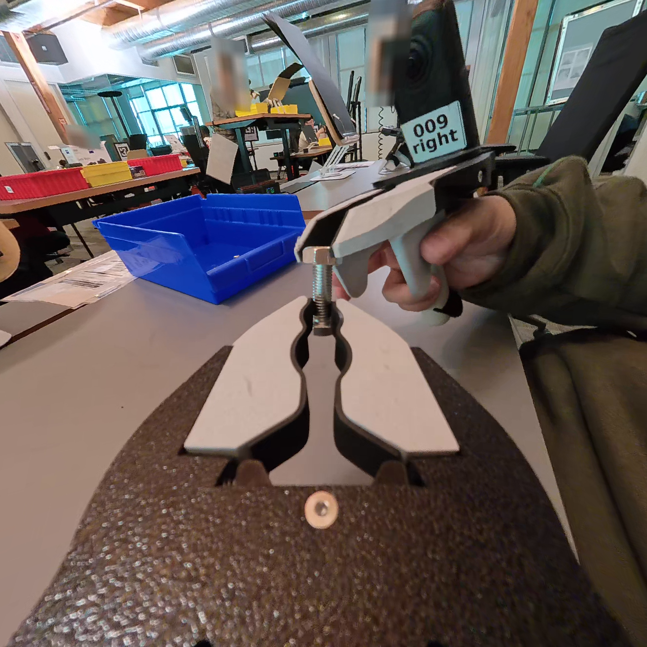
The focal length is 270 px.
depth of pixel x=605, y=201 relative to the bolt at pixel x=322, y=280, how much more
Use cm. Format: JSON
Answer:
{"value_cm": 7}
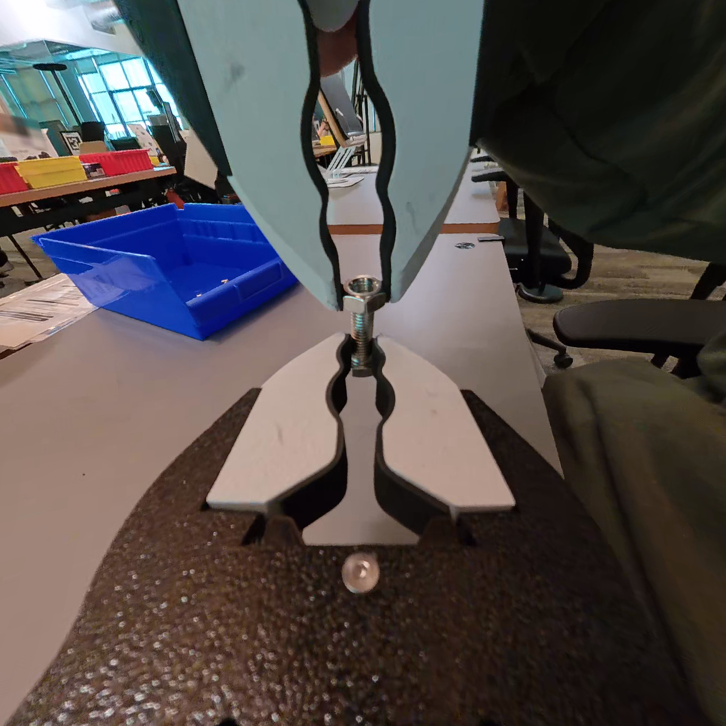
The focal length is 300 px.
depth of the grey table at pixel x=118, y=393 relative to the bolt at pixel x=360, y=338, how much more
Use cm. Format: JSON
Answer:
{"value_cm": 16}
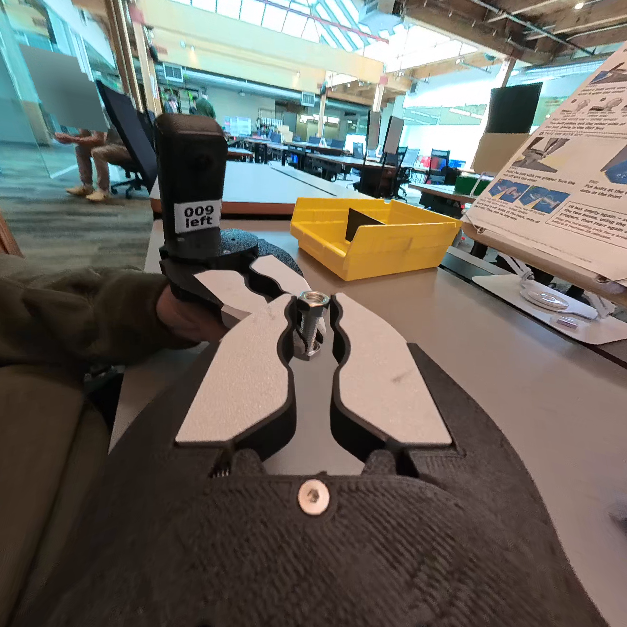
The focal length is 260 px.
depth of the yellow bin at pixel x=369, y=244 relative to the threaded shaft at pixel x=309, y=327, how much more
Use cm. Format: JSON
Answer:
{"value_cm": 30}
